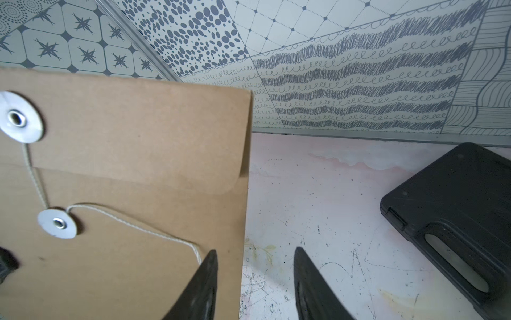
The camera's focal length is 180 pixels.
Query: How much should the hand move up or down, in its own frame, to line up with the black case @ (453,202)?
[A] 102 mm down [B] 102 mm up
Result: [A] 102 mm down
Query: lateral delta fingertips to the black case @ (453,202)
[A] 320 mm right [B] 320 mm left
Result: [A] 320 mm right
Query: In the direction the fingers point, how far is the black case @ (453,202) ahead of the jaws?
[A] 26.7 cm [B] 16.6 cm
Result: [B] 16.6 cm
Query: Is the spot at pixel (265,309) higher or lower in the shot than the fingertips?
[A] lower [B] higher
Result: [A] lower
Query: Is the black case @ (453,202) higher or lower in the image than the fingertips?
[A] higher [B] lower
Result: [A] higher
